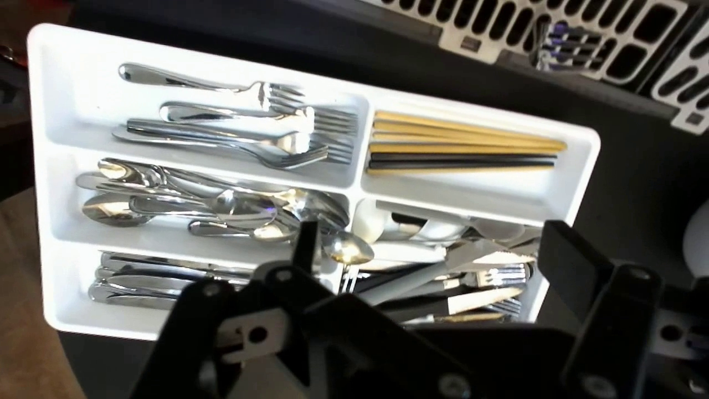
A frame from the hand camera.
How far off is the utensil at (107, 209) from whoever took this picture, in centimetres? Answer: 39.4 centimetres, roughly.
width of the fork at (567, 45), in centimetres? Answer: 2.8 centimetres wide.
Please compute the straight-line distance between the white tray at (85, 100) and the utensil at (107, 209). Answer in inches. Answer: Estimated: 4.1 inches.
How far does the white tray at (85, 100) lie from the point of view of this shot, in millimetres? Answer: Looks like 373 millimetres.
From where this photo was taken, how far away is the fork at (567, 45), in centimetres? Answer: 26.2 centimetres, roughly.
